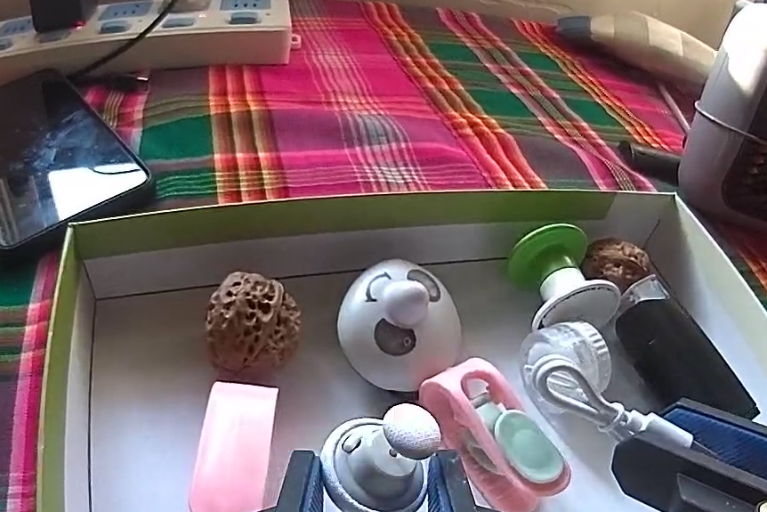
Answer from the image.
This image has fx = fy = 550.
**Question:** Taking min over x of the image's centre point and the walnut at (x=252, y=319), which would be picked, the centre or the object?
**Answer:** the object

**Question:** Drawing a vertical divider line midway between the phone and the walnut, which side of it is the phone on, left or right?
**Answer:** left

**Question:** In a top-bottom mirrored copy of this photo, which side shows the phone, right or left?
**Answer:** left

